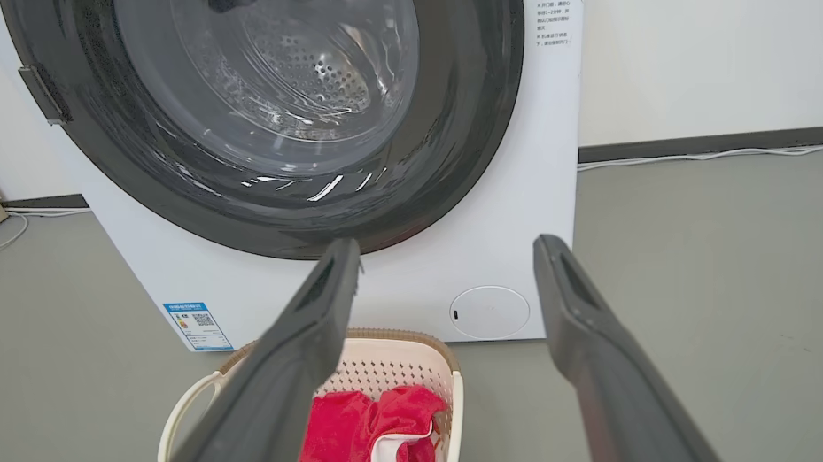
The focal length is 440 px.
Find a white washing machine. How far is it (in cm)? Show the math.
Position in the image: (295, 17)
Edges: (35, 103), (578, 103)
Size in pixels = 578 − 35 = 543 px
Actual size ≈ 56.7 cm
Distance = focal length × actual size / size in pixels = 440 × 56.7 / 543 = 45.9 cm
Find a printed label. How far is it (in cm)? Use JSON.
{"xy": [193, 318], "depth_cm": 68.8}
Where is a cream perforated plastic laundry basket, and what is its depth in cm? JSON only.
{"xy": [390, 358], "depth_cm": 55.6}
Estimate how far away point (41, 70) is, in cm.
43.0
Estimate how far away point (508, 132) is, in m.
0.48
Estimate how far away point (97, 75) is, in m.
0.45
